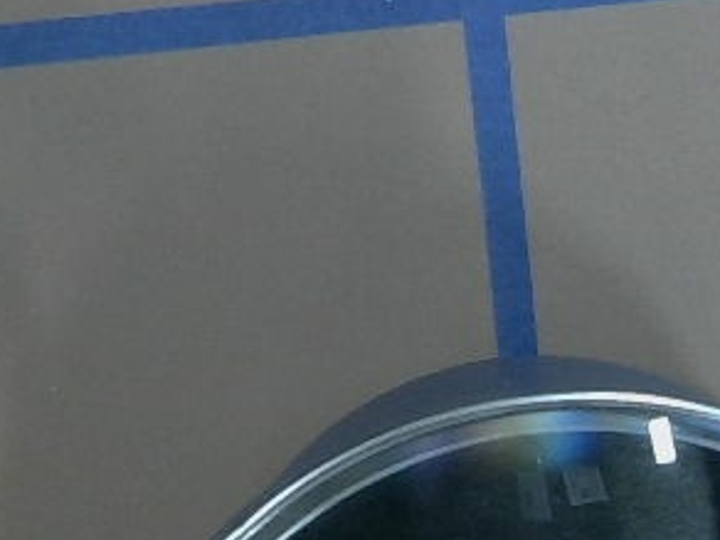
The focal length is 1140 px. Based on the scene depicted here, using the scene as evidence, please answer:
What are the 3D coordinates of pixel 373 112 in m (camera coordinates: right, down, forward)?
(0.003, -0.038, 0.276)

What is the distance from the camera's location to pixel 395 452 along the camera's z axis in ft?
0.666

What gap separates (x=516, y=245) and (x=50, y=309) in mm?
113

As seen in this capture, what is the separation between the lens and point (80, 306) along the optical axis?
28.4 centimetres

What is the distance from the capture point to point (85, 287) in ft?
0.930

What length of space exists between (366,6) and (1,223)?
0.101m

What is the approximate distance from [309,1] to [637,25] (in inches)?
3.09

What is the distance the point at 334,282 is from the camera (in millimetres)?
279

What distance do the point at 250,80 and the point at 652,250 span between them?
105 mm

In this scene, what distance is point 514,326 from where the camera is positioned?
277 millimetres

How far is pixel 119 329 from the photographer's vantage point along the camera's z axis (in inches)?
11.17

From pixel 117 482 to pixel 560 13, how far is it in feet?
0.511

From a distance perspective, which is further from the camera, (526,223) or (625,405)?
(526,223)

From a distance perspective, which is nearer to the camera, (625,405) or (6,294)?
(625,405)

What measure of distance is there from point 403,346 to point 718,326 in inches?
3.06

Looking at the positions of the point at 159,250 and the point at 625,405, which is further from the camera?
the point at 159,250

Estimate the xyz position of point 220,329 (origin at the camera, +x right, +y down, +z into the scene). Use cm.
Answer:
(-3.3, 1.4, 28.2)

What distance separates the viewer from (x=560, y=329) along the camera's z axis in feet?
0.905

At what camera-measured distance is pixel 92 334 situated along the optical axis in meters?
0.284

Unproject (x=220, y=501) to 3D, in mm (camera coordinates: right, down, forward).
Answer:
(-33, 56, 285)

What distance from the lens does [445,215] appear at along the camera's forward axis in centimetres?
27.6
